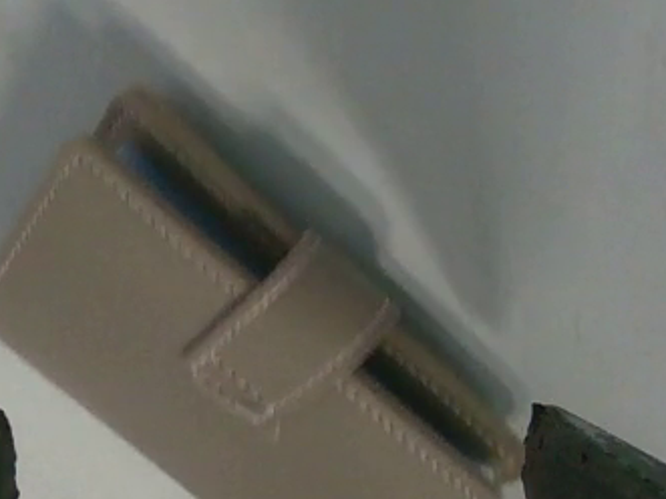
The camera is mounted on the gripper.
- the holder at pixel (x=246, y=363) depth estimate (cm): 16
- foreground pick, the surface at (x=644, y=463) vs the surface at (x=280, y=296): surface at (x=644, y=463)
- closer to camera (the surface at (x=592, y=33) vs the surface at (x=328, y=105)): surface at (x=592, y=33)
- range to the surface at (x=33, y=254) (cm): 17
